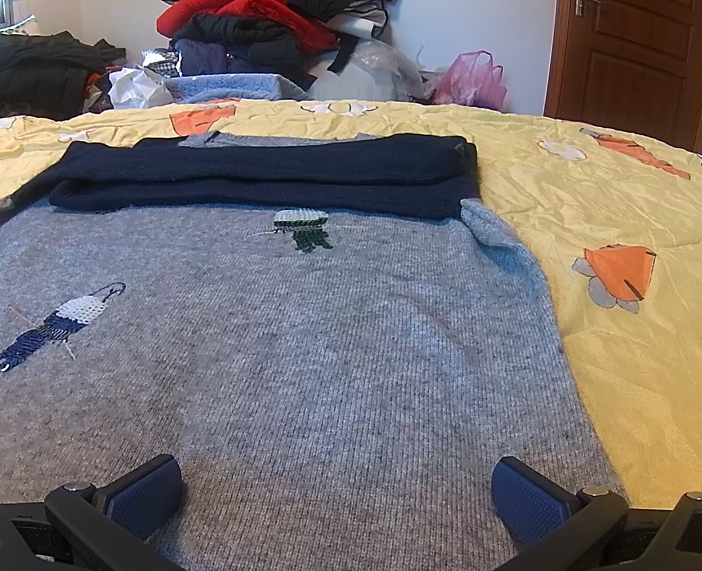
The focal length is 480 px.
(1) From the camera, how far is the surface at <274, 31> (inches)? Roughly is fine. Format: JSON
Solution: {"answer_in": 62}
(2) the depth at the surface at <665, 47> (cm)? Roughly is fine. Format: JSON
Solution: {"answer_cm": 177}
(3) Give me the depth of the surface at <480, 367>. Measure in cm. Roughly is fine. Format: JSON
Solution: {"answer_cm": 18}
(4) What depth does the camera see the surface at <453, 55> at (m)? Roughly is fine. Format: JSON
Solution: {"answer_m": 2.12}
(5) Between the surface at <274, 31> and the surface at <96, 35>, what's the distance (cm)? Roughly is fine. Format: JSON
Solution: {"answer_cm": 162}
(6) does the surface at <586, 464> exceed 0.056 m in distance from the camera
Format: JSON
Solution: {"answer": true}
